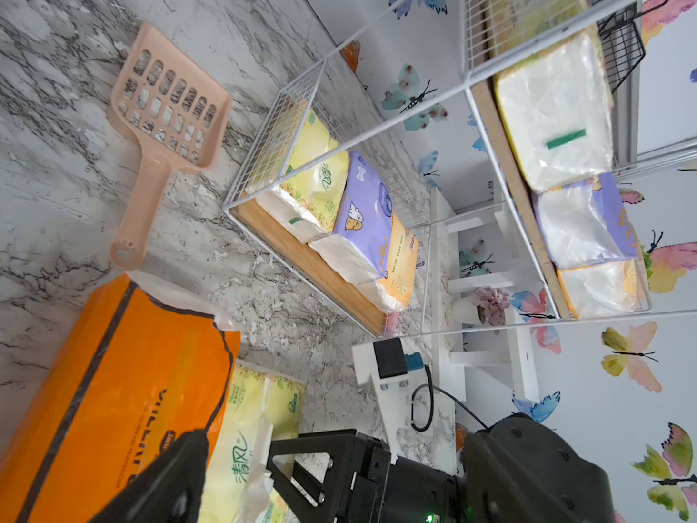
The estimated distance from the orange pack near x=111, y=396 to pixel x=644, y=139 is ninety-seven centimetres.
The distance between the lens and pixel x=644, y=139 is seventy centimetres.
The orange pack near x=111, y=396 is at a depth of sixteen centimetres.
Taking depth into account, pixel x=266, y=23 and pixel x=472, y=431 are eighty-three centimetres apart.
Measured in 3D, the distance from pixel x=587, y=509 to pixel x=373, y=285 is twenty-nine centimetres.
